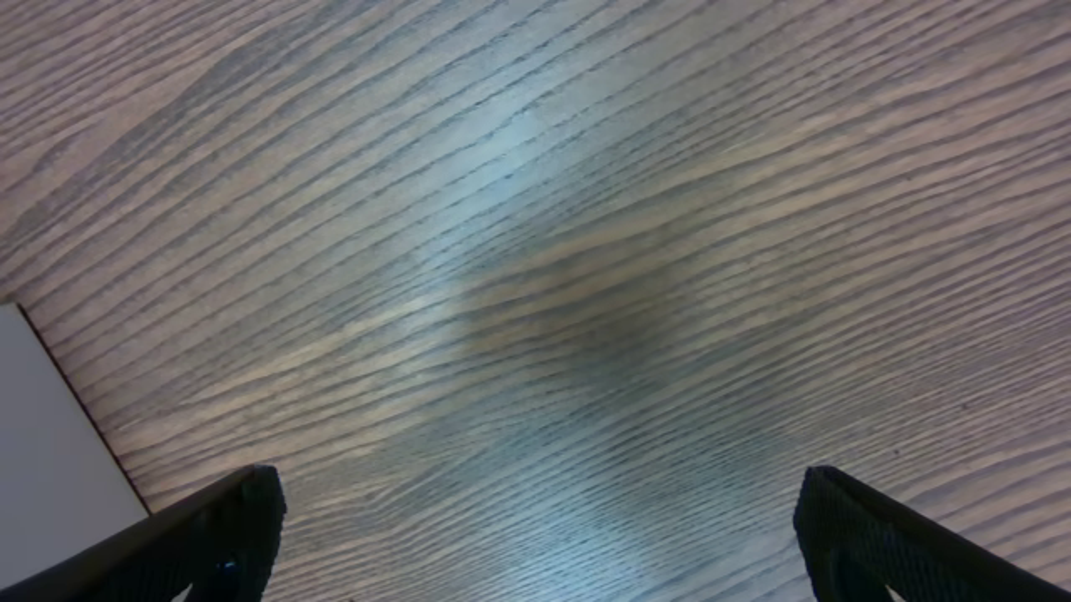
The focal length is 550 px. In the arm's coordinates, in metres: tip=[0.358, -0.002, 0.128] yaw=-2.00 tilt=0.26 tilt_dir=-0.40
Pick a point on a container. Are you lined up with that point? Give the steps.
Container: pixel (49, 437)
Going straight down, the gripper lands at: (534, 328)
Offset right in the picture ≈ -0.198 m
Offset up in the picture ≈ -0.042 m
Picture right, in the arm's axes = (cos(yaw), sin(yaw)) = (cos(-2.00), sin(-2.00)) = (-0.416, -0.909)
Picture up, in the arm's axes = (-sin(yaw), cos(yaw)) = (0.909, -0.416)
Move = offset right × picture right + offset up × picture up = -0.198 × (-0.416, -0.909) + (-0.042) × (0.909, -0.416) = (0.044, 0.197) m
Target = tip + move = (0.358, -0.002) + (0.044, 0.197) = (0.402, 0.195) m
Distance to move = √(0.044² + 0.197²) = 0.202 m
Lined up (within 0.02 m)? 0.202 ≥ 0.02, so no
